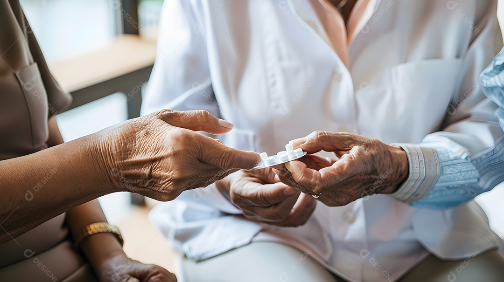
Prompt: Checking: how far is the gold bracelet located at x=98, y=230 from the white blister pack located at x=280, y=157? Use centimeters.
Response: 25.0 cm.

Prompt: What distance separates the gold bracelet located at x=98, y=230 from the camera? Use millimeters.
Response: 821 mm.

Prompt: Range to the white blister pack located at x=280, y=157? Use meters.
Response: 0.785 m.

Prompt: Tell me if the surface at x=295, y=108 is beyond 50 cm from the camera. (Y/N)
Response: Y.

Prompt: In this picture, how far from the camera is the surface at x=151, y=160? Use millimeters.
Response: 684 mm.

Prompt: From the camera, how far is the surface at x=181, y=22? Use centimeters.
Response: 91.9 cm.

